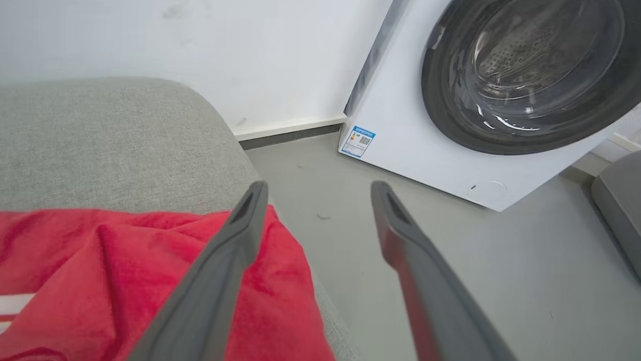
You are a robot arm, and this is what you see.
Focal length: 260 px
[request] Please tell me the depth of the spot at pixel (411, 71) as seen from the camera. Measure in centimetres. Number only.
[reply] 57.5
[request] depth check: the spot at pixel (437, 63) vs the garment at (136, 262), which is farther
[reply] spot at pixel (437, 63)
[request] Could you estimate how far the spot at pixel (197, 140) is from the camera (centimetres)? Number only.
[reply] 27.1
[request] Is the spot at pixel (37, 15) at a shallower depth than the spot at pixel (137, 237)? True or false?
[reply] false
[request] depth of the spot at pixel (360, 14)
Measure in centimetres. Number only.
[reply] 60.0
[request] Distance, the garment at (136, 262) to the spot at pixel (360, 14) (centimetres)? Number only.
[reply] 66.6
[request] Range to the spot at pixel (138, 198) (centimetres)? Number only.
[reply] 20.3
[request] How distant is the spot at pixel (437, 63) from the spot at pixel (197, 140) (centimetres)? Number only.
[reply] 49.5
